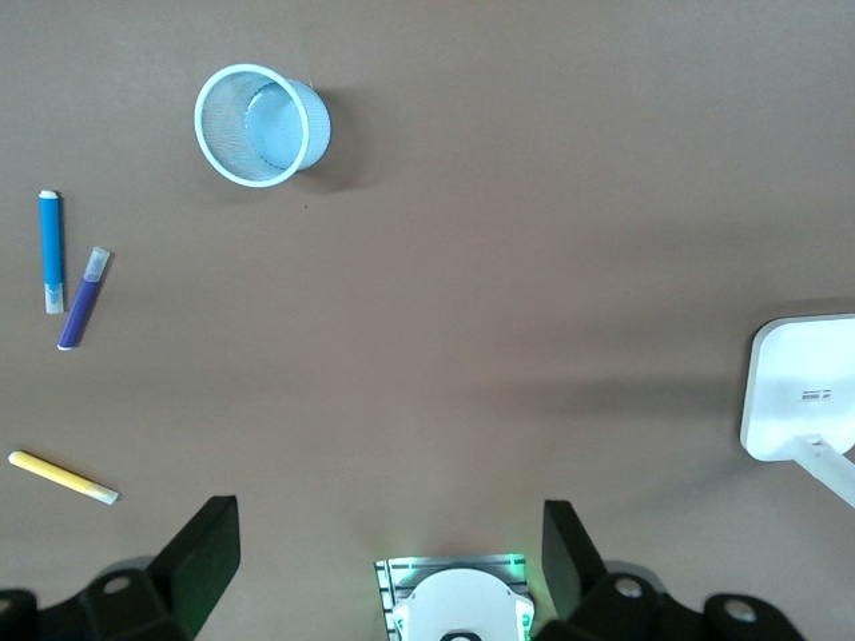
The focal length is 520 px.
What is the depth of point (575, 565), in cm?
11.5
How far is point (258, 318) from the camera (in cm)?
56.2
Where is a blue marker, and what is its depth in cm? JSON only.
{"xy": [75, 321], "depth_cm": 56.2}
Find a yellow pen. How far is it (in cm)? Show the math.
Position in the image: (19, 460)
Endpoints: (11, 454), (115, 499)
Size in pixels = sqrt((115 - 11)**2 + (499 - 454)**2) = 113 px
Real size ~ 13.4 cm
Depth = focal length * real size / size in pixels = 520 * 13.4 / 113 = 61.7 cm
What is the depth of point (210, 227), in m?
0.527
